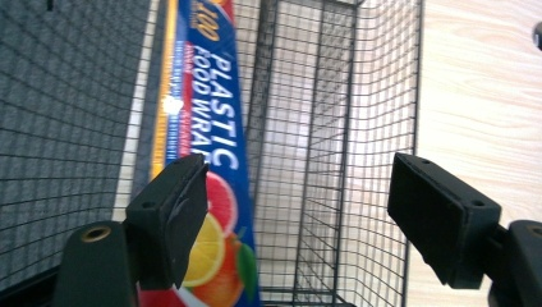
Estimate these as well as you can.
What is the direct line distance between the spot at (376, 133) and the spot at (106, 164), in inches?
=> about 12 inches
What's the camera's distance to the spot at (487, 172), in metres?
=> about 0.37 metres
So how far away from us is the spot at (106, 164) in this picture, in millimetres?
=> about 259 millimetres
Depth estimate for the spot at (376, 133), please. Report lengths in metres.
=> about 0.34 metres
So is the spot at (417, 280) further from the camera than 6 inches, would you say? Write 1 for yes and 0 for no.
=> 1
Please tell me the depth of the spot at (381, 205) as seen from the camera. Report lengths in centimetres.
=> about 34 centimetres
